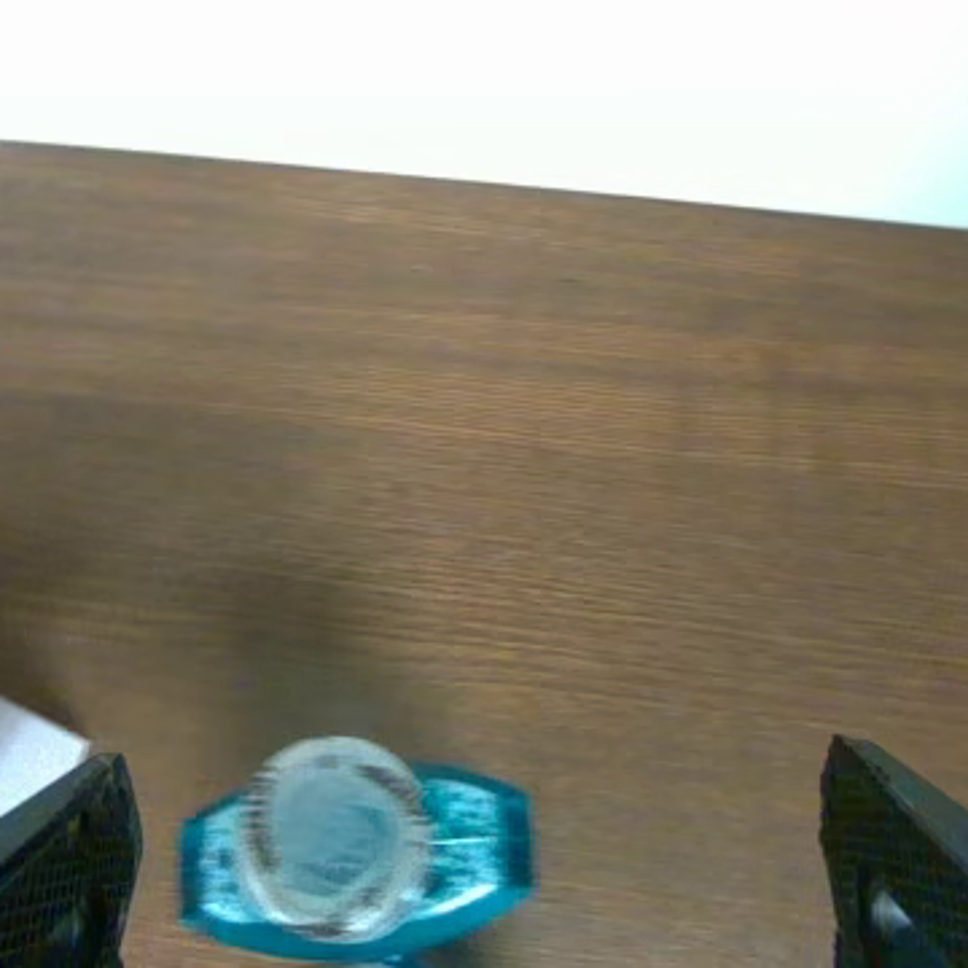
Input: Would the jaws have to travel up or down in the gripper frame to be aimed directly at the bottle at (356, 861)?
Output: Down
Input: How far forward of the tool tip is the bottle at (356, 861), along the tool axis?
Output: 1.2 in
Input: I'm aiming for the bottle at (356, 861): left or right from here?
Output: Left
